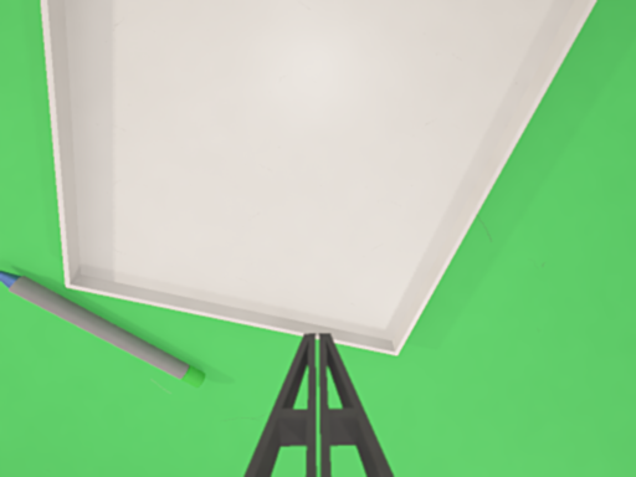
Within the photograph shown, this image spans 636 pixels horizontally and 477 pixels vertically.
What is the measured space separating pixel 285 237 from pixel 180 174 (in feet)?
0.21

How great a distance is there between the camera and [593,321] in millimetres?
226

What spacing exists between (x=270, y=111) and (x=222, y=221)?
0.07m

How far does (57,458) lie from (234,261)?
0.28 metres

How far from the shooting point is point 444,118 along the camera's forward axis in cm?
16.0

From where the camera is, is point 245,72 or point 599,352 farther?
point 599,352

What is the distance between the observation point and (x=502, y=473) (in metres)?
0.32

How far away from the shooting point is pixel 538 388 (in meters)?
0.26

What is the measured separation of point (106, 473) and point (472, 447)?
1.114 feet

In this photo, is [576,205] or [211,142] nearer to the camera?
[211,142]

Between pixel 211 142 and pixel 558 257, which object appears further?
pixel 558 257

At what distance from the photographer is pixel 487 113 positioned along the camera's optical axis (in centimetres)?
15.9

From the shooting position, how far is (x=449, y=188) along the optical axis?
0.18 m

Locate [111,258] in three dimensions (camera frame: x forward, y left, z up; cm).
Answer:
(19.5, 12.2, -1.2)

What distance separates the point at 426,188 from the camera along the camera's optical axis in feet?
0.58

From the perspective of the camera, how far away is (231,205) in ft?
0.59

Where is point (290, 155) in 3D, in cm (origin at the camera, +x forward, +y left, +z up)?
(16.7, 1.4, 4.2)
